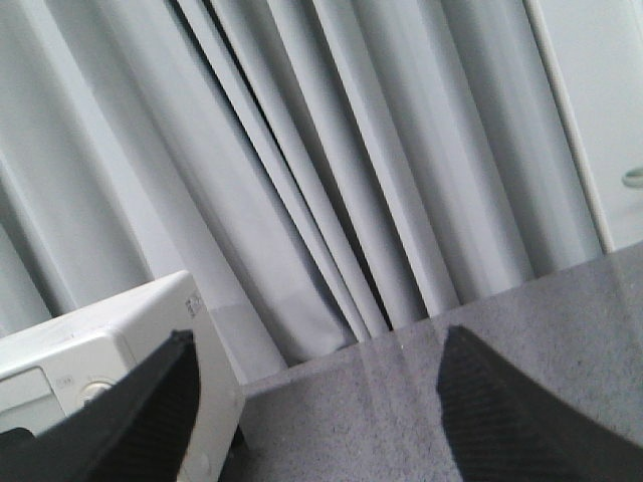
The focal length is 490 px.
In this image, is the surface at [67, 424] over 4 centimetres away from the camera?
yep
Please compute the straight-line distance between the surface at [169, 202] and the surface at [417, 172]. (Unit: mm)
roughly 366 millimetres
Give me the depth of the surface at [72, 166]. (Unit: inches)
roughly 29.0 inches
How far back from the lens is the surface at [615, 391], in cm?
roughly 40.7 centimetres
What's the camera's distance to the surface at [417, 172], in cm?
roughly 73.6 centimetres
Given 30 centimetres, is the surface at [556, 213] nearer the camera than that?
nope
